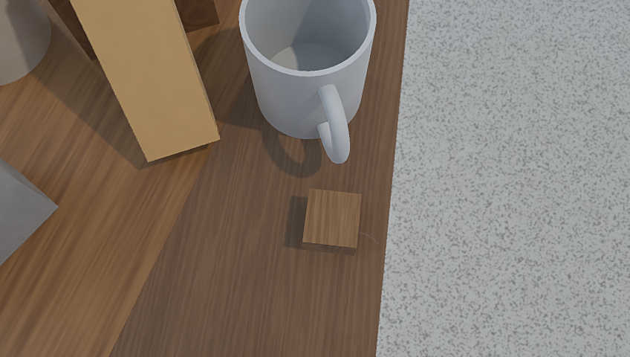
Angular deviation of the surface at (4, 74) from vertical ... 1 deg
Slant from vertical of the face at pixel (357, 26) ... 1 deg
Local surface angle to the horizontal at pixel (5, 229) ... 90 deg
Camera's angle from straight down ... 19 deg
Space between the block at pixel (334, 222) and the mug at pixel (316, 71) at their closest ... 16 mm
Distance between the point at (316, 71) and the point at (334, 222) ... 90 mm
